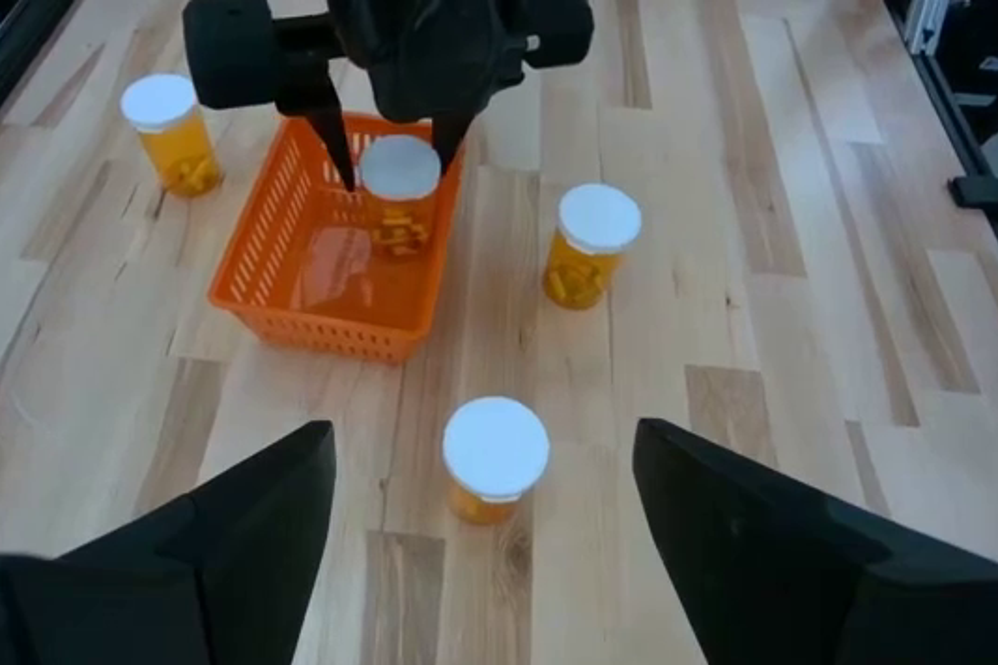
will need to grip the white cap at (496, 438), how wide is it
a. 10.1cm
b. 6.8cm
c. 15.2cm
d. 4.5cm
d. 4.5cm
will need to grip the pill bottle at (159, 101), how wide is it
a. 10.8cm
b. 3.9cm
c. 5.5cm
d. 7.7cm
b. 3.9cm
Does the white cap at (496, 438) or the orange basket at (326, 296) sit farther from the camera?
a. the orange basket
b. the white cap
a. the orange basket
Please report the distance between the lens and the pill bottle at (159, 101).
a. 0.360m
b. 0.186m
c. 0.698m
a. 0.360m
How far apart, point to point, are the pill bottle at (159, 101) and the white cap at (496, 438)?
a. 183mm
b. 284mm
b. 284mm
